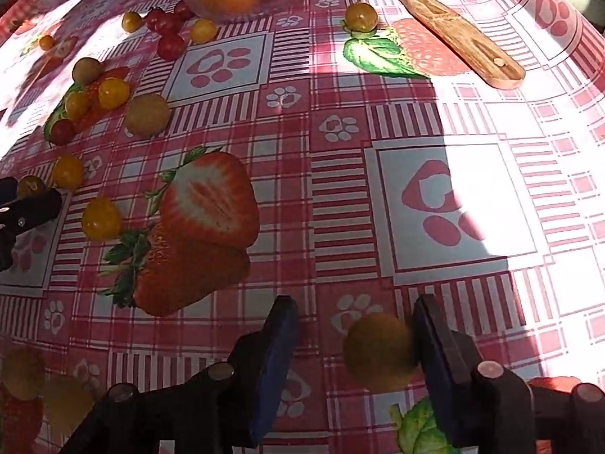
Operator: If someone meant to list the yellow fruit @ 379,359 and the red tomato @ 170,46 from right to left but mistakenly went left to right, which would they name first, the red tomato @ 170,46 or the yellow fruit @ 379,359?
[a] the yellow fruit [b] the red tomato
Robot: b
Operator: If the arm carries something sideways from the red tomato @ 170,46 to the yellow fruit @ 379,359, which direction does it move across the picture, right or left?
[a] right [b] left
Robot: a
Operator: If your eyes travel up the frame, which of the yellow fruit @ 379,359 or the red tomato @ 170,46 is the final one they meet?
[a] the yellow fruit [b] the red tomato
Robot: b
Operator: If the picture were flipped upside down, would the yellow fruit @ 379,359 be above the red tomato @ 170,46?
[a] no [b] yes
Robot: b
